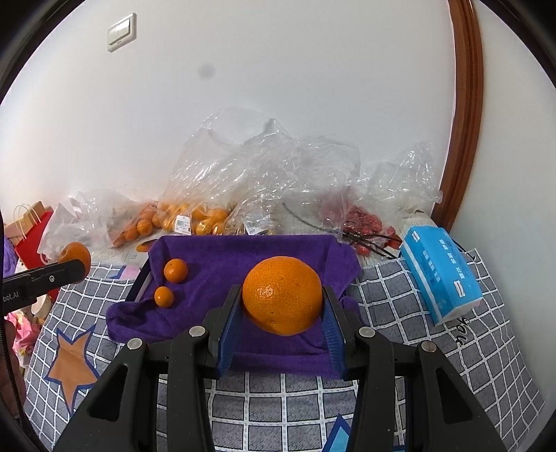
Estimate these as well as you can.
Operator: If the camera fired its flash, would the big orange near (282,289) catch less of that light than the blue tissue pack near (448,288)?
Robot: no
Operator: So that the arms' paths don't cross, which object should the left-hand arm in the image handle, the blue tissue pack near (448,288) or the big orange near (282,289)?
Robot: the big orange
Operator: A rangefinder aimed at the blue tissue pack near (448,288) accidentally measured the big orange near (282,289) instead. Is the resulting reading for the blue tissue pack near (448,288) too low or too high?
Robot: too low
Operator: To push the blue tissue pack near (448,288) toward the big orange near (282,289), which side of the blue tissue pack near (448,288) does my hand go on, left or right, from the camera's view?
Robot: right
